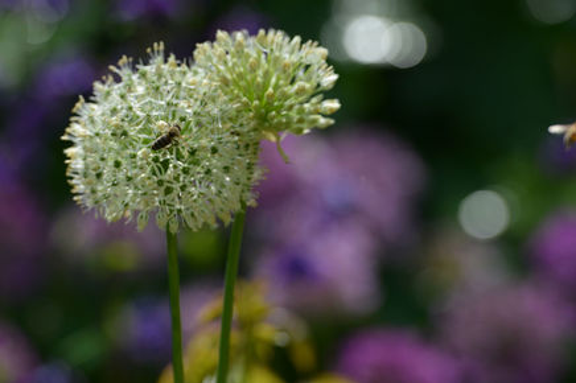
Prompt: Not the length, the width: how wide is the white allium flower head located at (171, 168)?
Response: 0.068 meters.

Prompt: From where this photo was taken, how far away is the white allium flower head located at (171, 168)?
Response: 0.473 meters.

